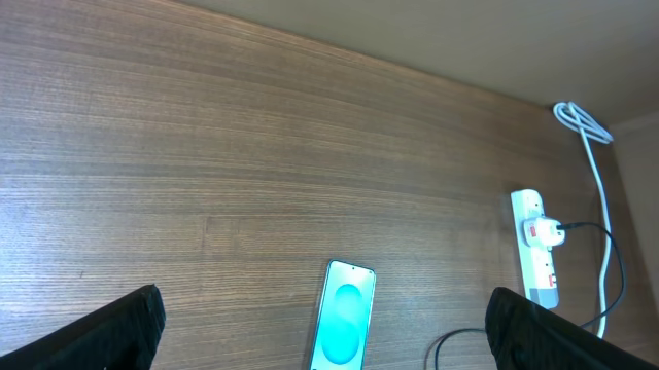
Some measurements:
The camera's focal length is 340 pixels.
1. Point (482, 128) closer than 90 centimetres to the lens?
yes
2. 20 centimetres: is point (391, 306) farther than that from the camera?
yes
3. How big is the depth gap between point (589, 243) and point (25, 188) in cm? No need to be exact.
36 centimetres
